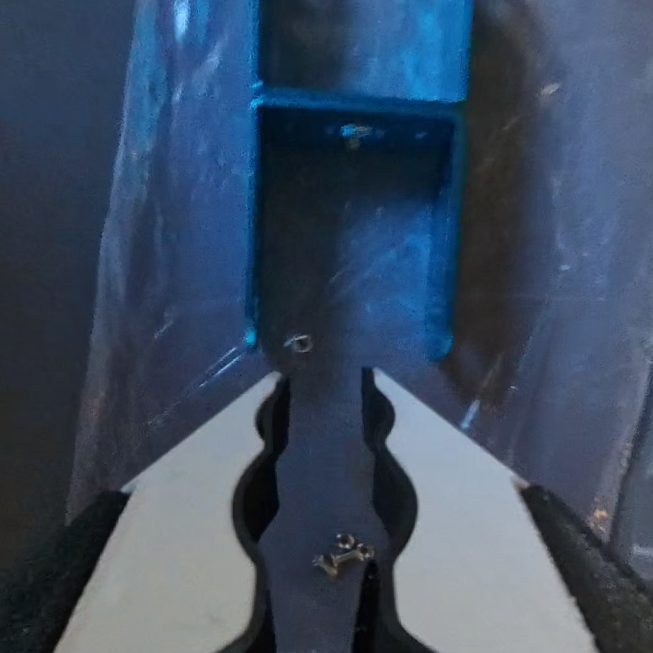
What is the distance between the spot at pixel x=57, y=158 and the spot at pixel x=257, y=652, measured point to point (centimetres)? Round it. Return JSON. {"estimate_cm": 16}
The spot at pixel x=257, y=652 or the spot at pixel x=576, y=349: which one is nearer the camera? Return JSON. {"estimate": "spot at pixel x=257, y=652"}
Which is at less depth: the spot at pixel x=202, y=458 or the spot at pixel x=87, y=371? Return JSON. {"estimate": "spot at pixel x=202, y=458"}
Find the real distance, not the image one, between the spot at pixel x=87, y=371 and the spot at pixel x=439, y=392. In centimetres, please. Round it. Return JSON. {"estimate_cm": 11}
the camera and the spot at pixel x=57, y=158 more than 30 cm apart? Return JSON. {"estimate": false}
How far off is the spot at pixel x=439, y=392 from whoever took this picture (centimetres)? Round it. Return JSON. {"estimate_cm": 18}
